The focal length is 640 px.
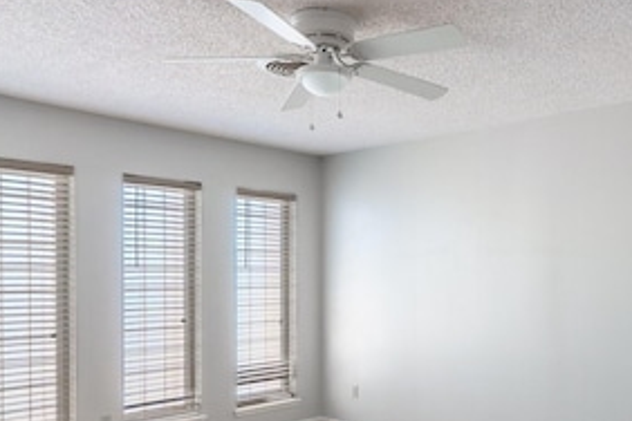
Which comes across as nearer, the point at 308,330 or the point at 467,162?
the point at 467,162

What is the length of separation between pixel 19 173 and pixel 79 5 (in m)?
1.90

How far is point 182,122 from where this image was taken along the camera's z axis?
193 inches

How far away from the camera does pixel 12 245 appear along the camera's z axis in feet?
14.6

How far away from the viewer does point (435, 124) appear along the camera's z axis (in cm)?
462

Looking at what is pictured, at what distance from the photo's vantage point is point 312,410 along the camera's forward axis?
18.9 ft

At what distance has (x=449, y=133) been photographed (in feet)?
16.1

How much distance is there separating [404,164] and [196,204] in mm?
1645

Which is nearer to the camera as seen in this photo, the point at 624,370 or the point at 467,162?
the point at 624,370

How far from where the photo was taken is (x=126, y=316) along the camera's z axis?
4.83m

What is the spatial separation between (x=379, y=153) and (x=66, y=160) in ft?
7.52

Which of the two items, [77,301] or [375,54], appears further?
[77,301]

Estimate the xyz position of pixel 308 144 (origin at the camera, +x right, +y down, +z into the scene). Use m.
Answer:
(-0.02, -0.51, 5.51)

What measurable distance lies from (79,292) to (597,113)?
11.8 feet

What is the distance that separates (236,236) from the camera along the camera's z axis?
17.8 ft

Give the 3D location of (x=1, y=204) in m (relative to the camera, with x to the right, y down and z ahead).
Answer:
(-1.88, 0.01, 4.43)

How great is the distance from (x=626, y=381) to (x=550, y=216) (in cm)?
121

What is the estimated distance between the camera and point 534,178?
4.32 metres

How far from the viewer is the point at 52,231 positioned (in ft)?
15.1

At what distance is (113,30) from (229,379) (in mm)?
2973

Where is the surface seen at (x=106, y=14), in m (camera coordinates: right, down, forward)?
(-0.82, -0.77, 3.00)

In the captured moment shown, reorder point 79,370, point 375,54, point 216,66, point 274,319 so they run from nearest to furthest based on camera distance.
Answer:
point 375,54 < point 216,66 < point 79,370 < point 274,319

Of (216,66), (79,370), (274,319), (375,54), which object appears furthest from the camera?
(274,319)
